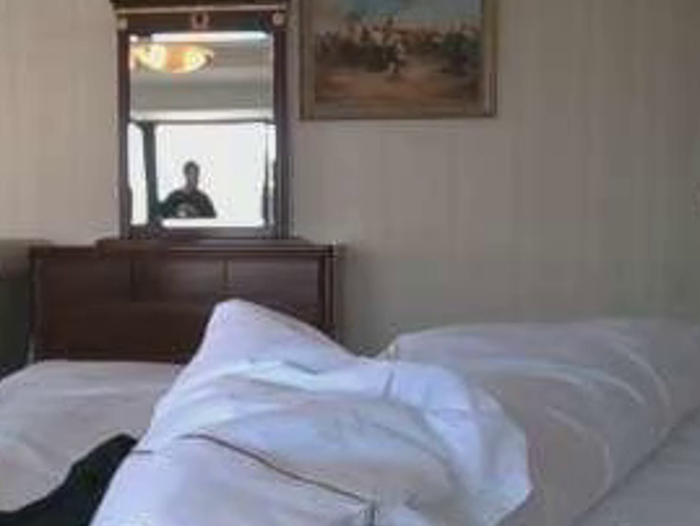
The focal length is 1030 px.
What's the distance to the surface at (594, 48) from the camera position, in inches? roughly 161.9 inches
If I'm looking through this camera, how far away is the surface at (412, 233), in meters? roughly 4.186 meters
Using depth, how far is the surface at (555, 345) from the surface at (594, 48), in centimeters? roughly 285.6 centimeters
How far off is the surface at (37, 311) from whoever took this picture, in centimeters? roughly 383.7 centimeters
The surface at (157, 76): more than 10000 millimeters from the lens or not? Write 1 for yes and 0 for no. 0
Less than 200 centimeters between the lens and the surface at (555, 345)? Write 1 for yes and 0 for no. 1
